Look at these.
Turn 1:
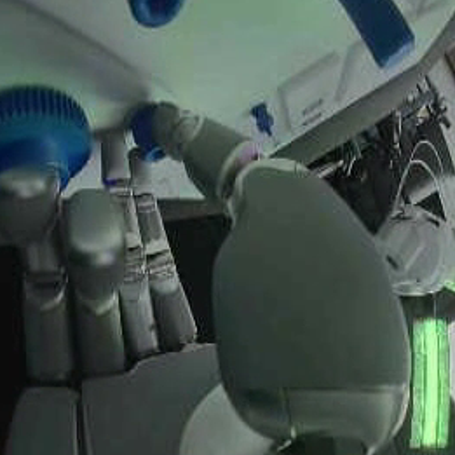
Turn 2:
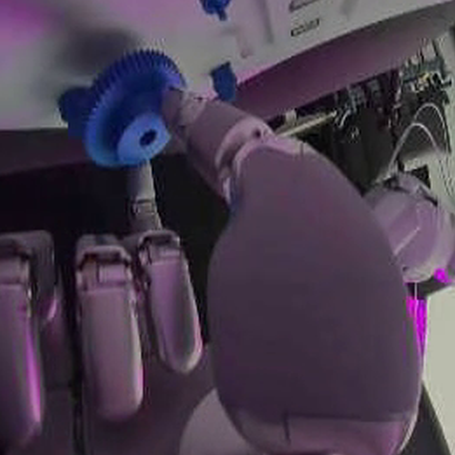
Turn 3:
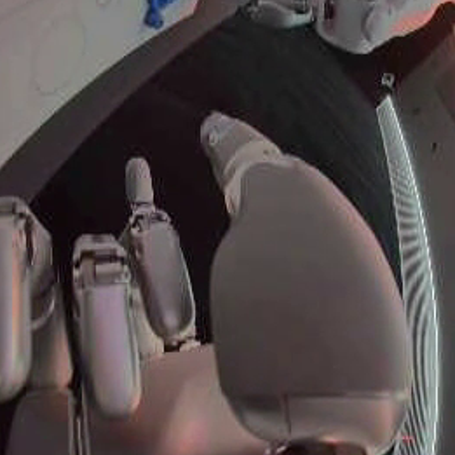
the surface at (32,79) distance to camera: 5.2 inches
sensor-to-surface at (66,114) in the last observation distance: 8.6 inches
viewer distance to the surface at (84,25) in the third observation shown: 6.0 inches
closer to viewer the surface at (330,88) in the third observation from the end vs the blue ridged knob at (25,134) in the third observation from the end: The blue ridged knob at (25,134) in the third observation from the end
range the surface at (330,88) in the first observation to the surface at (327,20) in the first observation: 4.0 inches
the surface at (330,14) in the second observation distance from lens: 5.7 inches
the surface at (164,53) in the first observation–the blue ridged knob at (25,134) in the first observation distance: 2.5 inches
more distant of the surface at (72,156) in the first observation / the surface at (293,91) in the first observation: The surface at (293,91) in the first observation
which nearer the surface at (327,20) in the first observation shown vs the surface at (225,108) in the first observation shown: The surface at (327,20) in the first observation shown
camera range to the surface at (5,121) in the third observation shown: 5.0 inches
